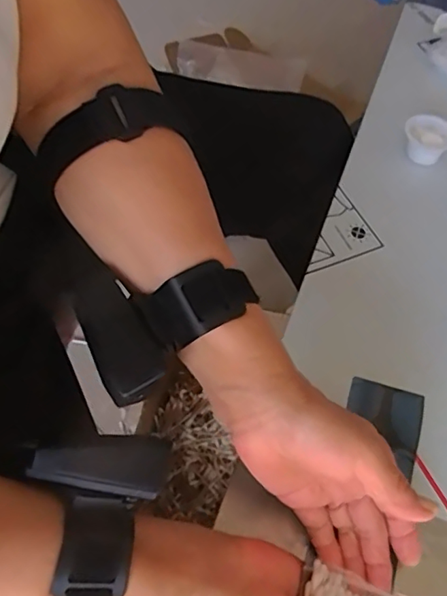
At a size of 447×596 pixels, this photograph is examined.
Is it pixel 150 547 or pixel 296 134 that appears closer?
pixel 150 547

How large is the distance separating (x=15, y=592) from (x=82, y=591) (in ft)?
0.098

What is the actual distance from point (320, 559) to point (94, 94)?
303 millimetres

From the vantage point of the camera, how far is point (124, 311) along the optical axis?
0.296 meters

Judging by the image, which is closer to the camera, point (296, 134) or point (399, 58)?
point (296, 134)

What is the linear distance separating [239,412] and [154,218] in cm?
11.7

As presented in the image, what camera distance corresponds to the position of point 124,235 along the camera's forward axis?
11.94 inches

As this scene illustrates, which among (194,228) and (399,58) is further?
(399,58)

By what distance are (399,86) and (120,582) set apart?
1.975 feet

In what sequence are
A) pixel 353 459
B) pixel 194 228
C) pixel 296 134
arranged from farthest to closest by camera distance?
1. pixel 296 134
2. pixel 194 228
3. pixel 353 459

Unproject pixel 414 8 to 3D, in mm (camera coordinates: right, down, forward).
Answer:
(258, -384, 704)

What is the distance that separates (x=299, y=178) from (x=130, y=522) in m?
0.387

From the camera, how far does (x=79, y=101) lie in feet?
0.982

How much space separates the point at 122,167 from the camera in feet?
0.973

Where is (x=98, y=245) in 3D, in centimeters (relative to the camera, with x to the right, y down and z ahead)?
(-6.8, -2.9, 31.6)

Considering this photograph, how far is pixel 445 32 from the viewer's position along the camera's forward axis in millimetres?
662

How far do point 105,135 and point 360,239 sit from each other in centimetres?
26.9

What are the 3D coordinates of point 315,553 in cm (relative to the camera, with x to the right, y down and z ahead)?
(6.1, 16.8, 32.5)

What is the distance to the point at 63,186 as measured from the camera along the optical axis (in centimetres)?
31.0

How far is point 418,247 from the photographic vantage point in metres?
0.494

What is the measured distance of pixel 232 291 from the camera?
11.74 inches

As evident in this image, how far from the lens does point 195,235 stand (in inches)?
11.83

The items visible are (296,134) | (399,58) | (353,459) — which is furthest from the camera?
(399,58)
